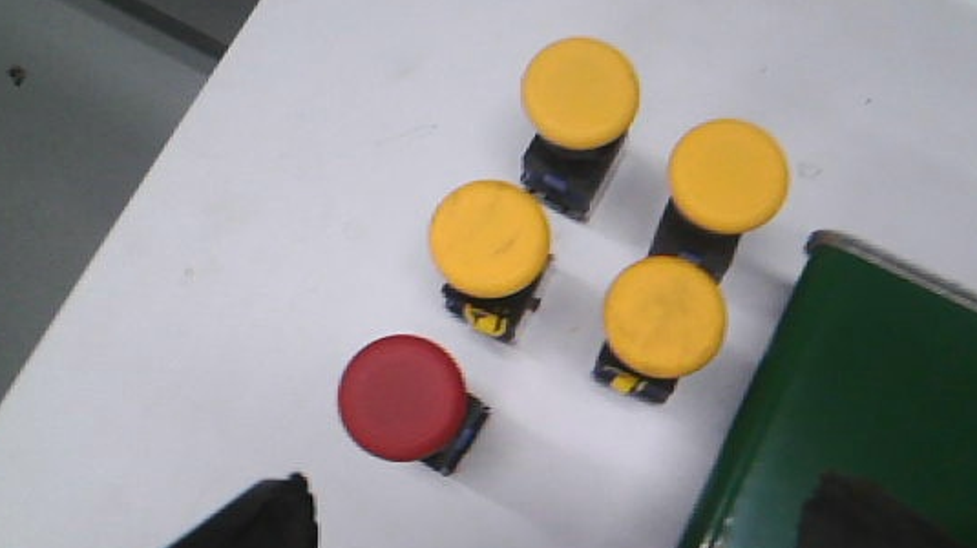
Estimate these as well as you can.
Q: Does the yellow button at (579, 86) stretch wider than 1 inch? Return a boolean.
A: true
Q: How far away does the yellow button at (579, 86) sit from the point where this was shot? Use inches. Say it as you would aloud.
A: eleven inches
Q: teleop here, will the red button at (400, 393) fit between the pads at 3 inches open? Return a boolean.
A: true
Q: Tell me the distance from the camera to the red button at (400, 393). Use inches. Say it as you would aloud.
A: eleven inches
